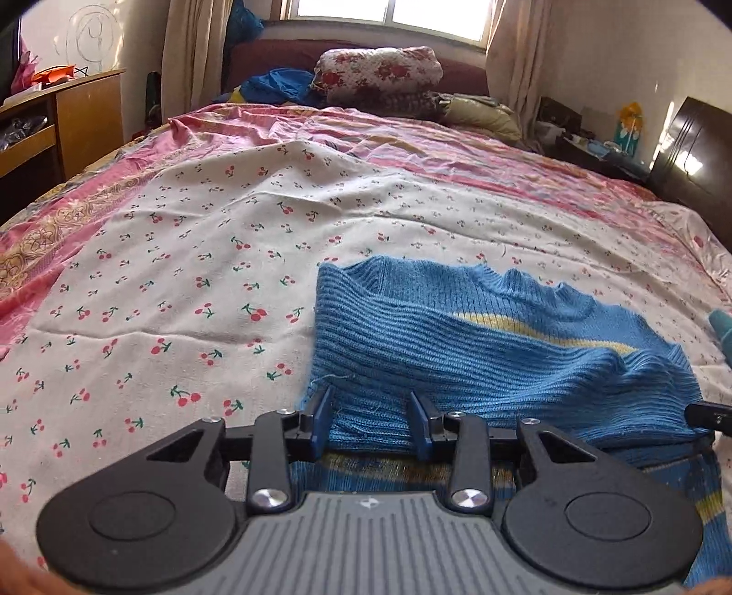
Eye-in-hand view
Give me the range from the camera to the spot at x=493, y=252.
roughly 0.371 m
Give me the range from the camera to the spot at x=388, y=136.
roughly 0.719 m
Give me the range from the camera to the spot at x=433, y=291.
roughly 0.256 m
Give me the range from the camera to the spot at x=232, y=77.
roughly 1.568 m
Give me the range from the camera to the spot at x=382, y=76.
roughly 1.274 m
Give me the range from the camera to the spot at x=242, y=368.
roughly 0.191 m
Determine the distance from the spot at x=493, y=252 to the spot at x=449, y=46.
roughly 2.108 m
